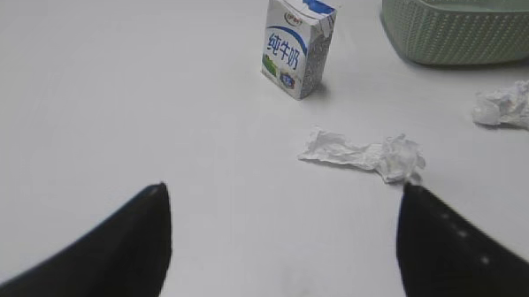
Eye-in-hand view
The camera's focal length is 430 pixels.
The gap between the jaw tips and the basket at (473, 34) is about 17 inches.
